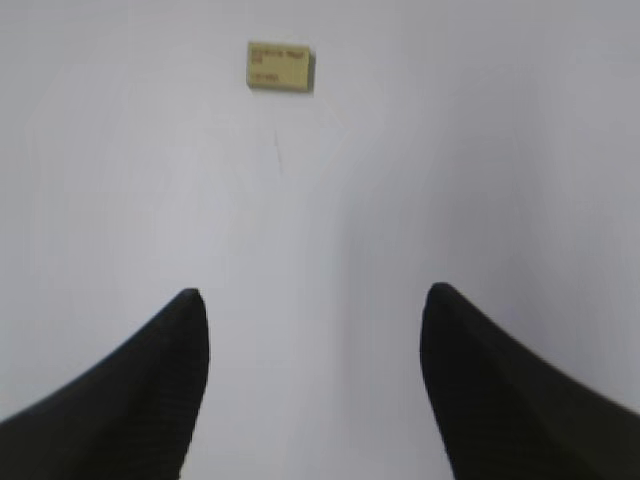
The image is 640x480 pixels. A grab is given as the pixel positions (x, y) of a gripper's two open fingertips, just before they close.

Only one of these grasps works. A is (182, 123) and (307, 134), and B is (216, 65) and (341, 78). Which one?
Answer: B

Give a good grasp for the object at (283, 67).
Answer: [[276, 111], [282, 25]]

